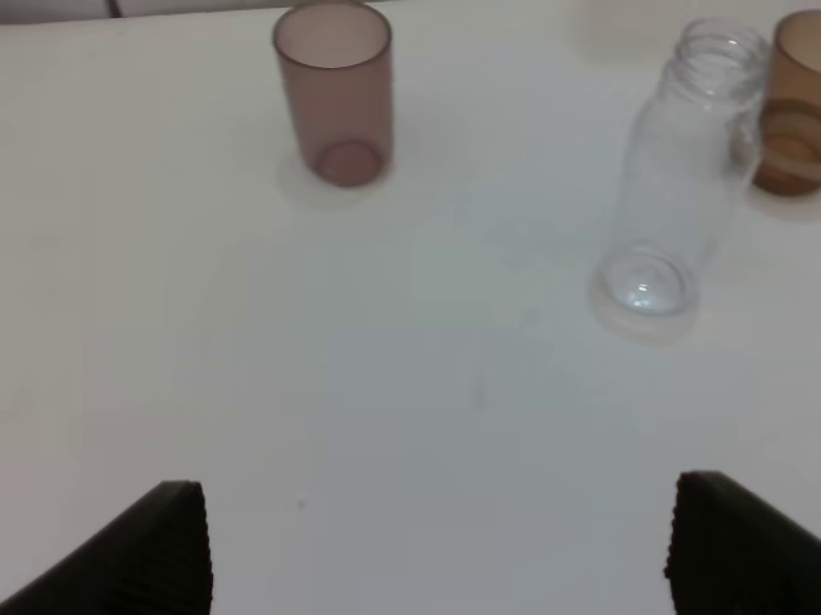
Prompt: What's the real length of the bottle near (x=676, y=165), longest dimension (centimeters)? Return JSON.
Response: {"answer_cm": 17.0}

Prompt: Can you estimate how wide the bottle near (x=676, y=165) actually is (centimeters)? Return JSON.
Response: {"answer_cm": 6.1}

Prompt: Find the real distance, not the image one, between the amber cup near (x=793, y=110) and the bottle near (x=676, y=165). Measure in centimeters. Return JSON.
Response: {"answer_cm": 14.1}

